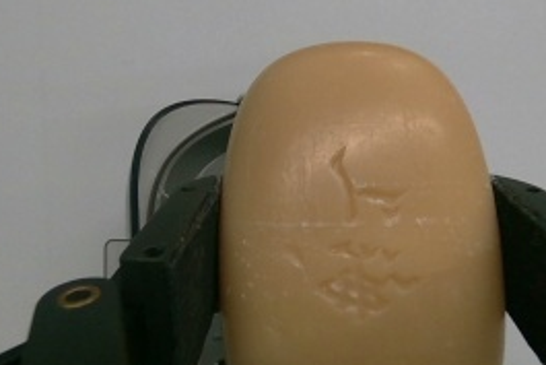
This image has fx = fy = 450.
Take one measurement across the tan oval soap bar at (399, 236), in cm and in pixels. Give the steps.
Physical size ≈ 5.3 cm
Edge pixels: (221, 236), (497, 236)
Size in the image = 497 - 221 = 276 px
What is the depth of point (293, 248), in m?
0.080
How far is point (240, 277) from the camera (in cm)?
8.1
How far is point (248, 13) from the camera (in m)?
0.245
